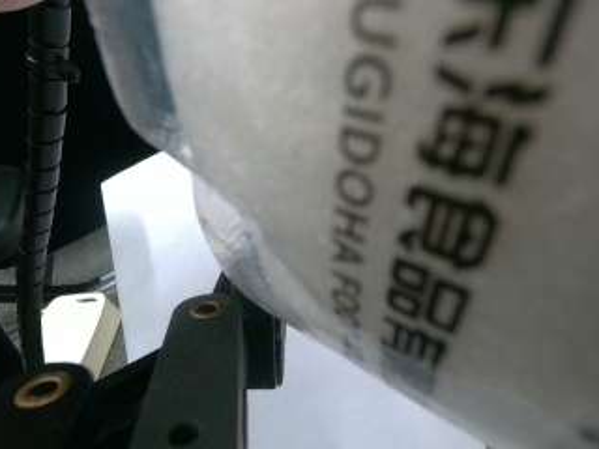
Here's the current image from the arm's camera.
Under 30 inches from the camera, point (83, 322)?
no
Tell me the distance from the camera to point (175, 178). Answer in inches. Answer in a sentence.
The distance from the camera to point (175, 178) comes out to 13.9 inches.
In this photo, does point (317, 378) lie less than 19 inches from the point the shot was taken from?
yes
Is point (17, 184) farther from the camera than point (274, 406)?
yes
